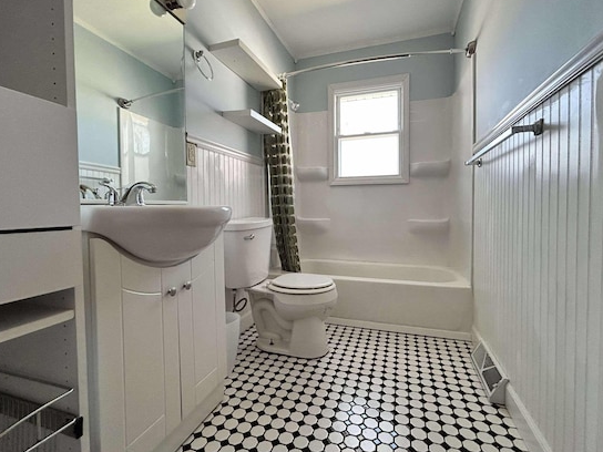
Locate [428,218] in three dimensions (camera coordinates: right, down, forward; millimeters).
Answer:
(1152, -71, 2631)

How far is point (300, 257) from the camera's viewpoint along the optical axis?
299 cm

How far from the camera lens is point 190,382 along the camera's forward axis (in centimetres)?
112

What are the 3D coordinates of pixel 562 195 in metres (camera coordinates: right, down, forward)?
(0.76, -0.09, 0.84)

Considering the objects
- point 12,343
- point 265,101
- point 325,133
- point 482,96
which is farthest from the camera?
point 325,133

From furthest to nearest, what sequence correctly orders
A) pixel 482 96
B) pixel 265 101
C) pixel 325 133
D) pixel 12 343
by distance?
pixel 325 133, pixel 265 101, pixel 482 96, pixel 12 343

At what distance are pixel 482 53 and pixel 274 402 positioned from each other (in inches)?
86.5

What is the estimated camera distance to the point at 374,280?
213cm

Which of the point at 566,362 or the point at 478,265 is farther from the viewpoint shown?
the point at 478,265

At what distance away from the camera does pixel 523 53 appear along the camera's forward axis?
113cm

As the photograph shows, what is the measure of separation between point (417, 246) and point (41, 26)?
2693 mm

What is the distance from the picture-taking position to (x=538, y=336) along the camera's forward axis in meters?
1.01

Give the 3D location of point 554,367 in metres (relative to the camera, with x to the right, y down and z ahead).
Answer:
(0.78, 0.43, 0.91)

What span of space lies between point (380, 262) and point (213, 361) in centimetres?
192

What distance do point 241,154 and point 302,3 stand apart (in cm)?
125

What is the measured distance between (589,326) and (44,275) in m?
1.29

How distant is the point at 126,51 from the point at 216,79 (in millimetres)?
640

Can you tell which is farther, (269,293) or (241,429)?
(269,293)

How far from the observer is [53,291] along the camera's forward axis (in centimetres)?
68

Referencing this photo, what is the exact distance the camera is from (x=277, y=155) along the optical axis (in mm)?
2356

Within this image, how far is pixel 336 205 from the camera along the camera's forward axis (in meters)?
2.89

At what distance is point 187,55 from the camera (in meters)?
1.54

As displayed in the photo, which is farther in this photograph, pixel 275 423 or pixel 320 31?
pixel 320 31
